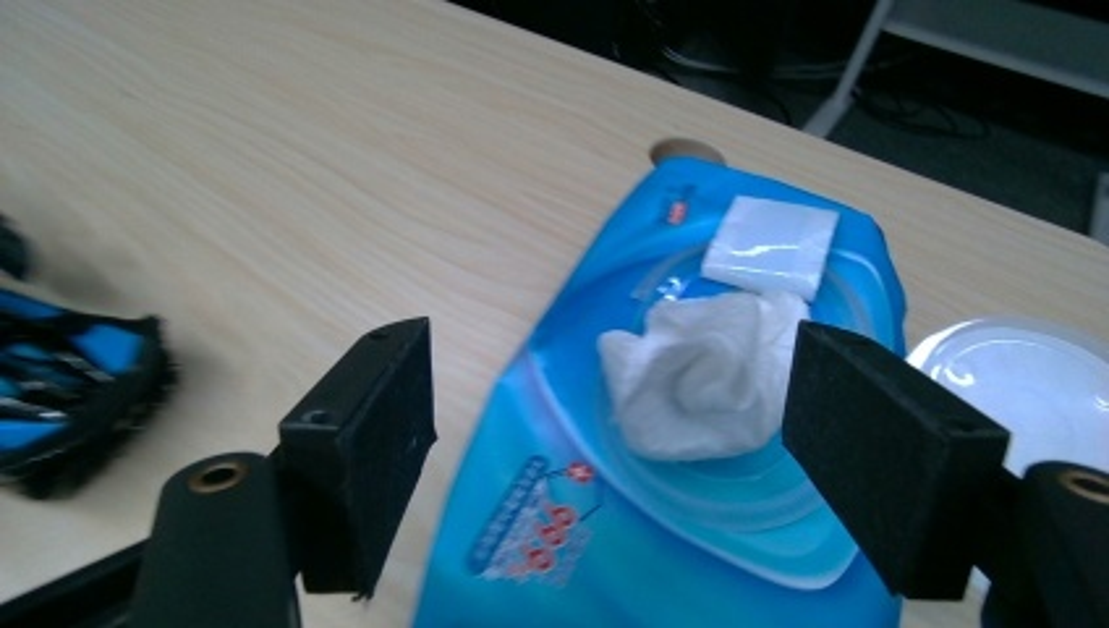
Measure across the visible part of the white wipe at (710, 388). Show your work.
Physical size ≈ 4.6 cm
Endpoints: (700, 300), (718, 456)
Apparent size = sqrt((718 - 700)^2 + (456 - 300)^2) = 157 px
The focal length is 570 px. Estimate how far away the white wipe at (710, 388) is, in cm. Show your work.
Distance = focal length * physical size / apparent size = 570 * 4.6 / 157 = 16.7 cm
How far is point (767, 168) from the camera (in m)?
0.360
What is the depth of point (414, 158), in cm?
34.8
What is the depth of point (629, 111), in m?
0.396
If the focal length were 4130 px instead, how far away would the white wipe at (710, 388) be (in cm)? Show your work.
Distance = focal length * physical size / apparent size = 4130 * 4.6 / 157 = 121.0 cm
